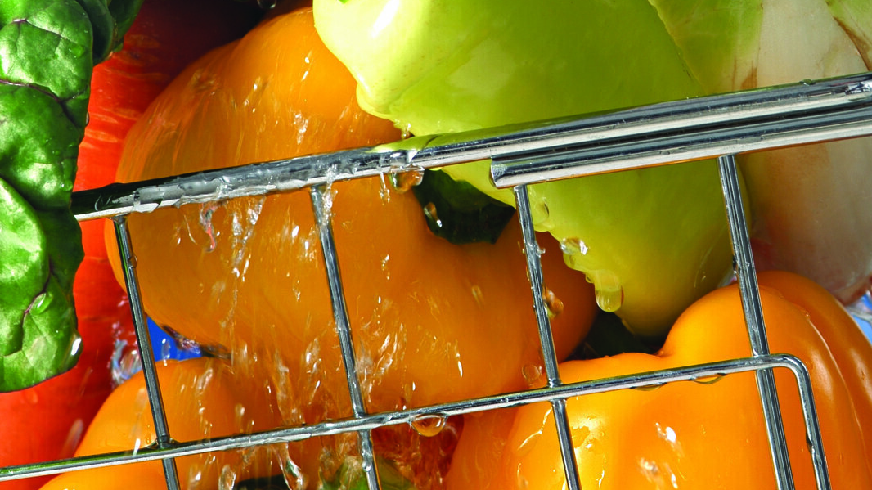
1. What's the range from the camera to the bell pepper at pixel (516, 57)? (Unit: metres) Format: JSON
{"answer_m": 0.352}
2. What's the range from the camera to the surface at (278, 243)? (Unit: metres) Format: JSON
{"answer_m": 0.379}
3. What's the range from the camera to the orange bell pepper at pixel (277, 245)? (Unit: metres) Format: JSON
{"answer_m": 0.379}
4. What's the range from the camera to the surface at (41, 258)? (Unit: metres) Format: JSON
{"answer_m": 0.346}
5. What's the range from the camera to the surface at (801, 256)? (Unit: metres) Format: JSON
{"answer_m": 0.407}
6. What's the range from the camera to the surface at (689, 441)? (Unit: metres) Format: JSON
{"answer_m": 0.361}
